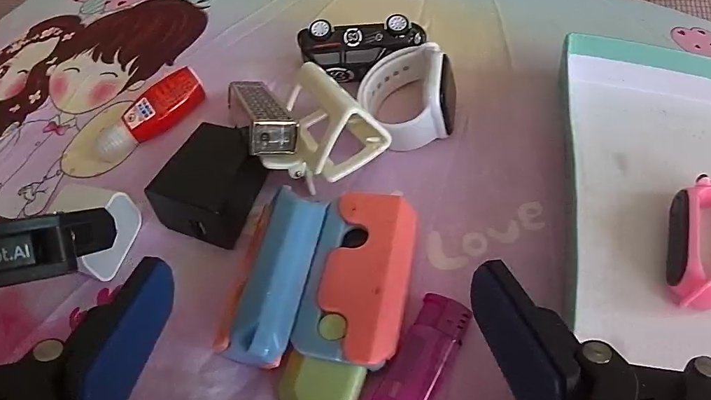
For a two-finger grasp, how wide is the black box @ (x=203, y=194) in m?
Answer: roughly 0.045 meters
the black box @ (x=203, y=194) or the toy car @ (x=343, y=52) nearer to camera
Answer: That's the black box.
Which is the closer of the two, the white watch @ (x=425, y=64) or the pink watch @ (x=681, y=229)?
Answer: I'd say the pink watch.
